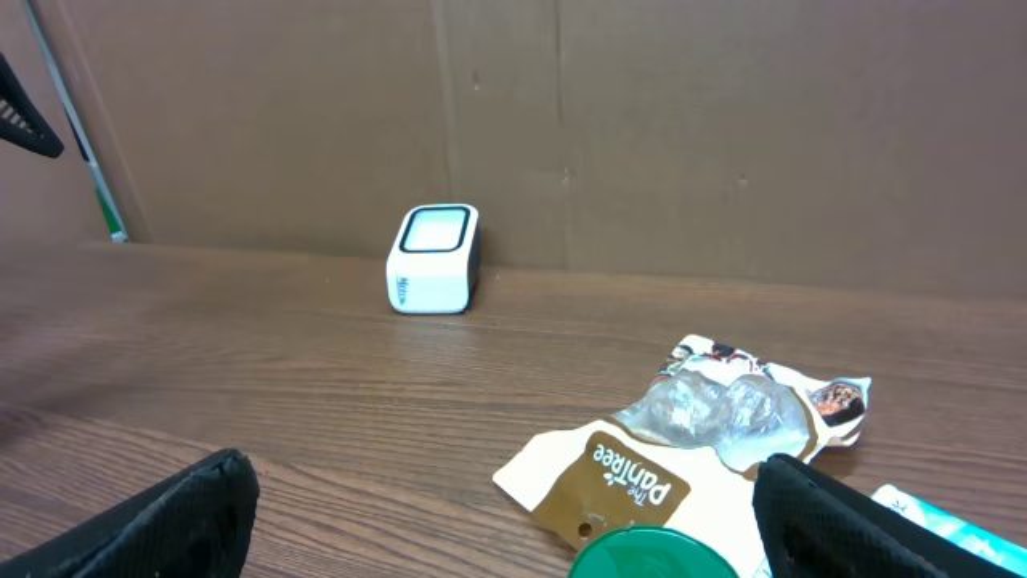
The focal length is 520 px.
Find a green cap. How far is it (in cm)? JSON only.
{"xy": [639, 551], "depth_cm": 19.1}
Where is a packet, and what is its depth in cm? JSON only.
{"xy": [653, 468], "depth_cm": 29.3}
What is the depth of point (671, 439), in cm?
34.0
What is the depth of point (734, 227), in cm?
56.3
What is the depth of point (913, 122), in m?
0.469
